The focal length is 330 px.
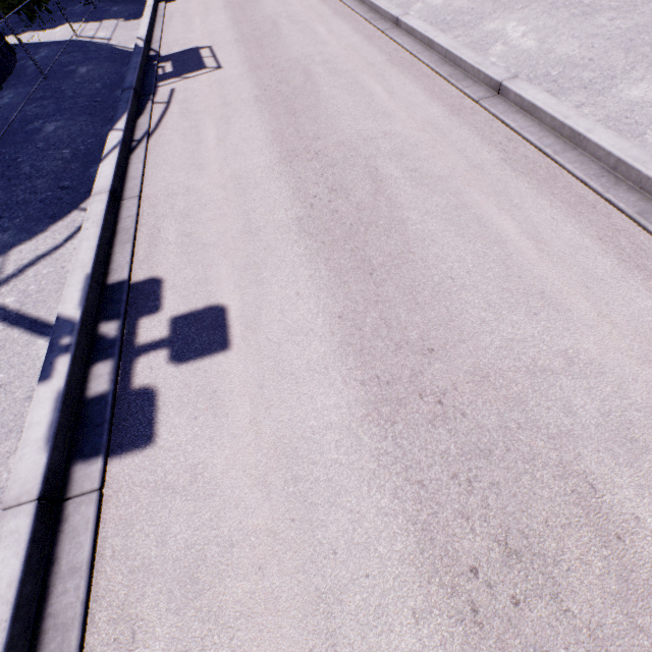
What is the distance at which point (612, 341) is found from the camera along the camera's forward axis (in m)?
3.23

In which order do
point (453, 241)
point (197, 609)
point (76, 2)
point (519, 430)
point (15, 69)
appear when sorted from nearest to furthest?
point (197, 609) → point (519, 430) → point (453, 241) → point (15, 69) → point (76, 2)

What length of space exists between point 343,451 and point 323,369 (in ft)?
2.88

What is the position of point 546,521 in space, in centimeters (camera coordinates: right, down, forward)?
(170, 150, 251)

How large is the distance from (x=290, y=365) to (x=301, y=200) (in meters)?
2.98

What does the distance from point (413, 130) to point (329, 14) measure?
840 cm

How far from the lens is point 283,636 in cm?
235

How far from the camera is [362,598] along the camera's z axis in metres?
2.41

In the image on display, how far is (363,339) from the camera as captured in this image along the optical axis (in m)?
3.64

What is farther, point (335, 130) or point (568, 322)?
point (335, 130)

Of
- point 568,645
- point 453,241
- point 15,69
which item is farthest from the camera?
point 15,69

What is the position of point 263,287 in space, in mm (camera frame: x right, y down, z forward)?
(-827, -504, 4301)

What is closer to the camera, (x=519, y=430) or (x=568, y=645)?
(x=568, y=645)

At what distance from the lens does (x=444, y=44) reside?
7.29 metres

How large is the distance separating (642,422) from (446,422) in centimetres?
161

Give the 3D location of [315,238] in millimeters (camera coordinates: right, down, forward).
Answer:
(-154, -1255, 4695)

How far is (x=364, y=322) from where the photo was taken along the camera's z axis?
377 cm

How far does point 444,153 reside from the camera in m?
5.44

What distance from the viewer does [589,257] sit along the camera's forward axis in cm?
384

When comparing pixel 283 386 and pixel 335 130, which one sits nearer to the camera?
pixel 283 386

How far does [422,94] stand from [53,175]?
317 inches

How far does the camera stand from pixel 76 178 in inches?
279

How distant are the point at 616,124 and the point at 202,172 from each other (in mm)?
7349
